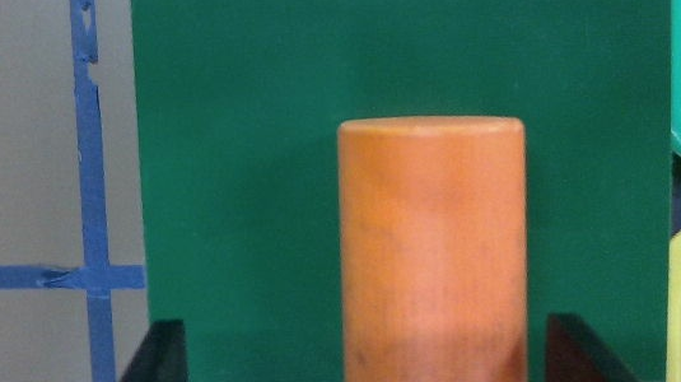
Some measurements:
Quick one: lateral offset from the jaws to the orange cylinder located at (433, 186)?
right by 1.4 centimetres
